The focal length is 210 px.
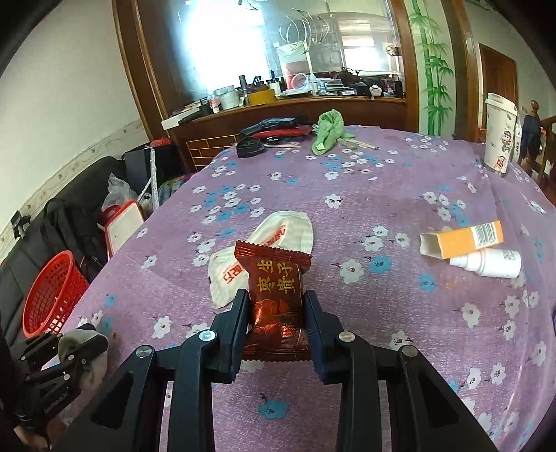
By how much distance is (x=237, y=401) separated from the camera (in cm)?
12.3

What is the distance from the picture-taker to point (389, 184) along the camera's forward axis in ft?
0.94

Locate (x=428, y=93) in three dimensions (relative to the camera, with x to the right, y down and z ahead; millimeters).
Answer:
(618, -586, 523)

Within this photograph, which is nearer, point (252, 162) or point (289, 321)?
point (289, 321)

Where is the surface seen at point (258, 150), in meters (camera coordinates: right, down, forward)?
(-0.036, -0.212, 0.470)

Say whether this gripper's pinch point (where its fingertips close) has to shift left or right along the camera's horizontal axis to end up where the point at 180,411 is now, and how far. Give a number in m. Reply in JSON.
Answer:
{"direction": "left", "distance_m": 0.027}

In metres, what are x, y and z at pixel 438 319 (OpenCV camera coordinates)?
(0.140, 0.067, 0.132)

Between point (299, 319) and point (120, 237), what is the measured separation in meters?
0.93

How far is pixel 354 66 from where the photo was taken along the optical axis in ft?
1.95

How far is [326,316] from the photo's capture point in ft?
0.31

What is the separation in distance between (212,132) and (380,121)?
746 mm

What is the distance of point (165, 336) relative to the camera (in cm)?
17.4

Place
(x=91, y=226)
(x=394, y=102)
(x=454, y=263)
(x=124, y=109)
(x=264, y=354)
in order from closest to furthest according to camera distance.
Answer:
(x=264, y=354), (x=454, y=263), (x=394, y=102), (x=91, y=226), (x=124, y=109)

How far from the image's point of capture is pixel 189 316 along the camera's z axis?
0.618 ft

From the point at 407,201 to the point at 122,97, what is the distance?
1.81 meters

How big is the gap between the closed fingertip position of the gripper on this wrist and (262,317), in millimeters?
29

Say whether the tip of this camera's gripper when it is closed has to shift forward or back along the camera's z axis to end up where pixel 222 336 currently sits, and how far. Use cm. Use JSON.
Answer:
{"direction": "back", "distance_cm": 4.8}

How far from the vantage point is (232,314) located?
95 millimetres

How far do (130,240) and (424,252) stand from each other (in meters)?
0.43

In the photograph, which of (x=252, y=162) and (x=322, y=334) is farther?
(x=252, y=162)

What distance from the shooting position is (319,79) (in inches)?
24.29

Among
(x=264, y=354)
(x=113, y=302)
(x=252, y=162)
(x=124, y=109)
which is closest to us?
(x=264, y=354)

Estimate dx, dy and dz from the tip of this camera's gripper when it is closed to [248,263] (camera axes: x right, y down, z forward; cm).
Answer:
(-1.5, -2.4, -0.8)

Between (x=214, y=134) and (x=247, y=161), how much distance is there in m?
0.60

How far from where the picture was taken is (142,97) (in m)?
0.97

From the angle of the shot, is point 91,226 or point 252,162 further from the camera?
point 91,226

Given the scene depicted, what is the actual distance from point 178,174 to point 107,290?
1.13 metres
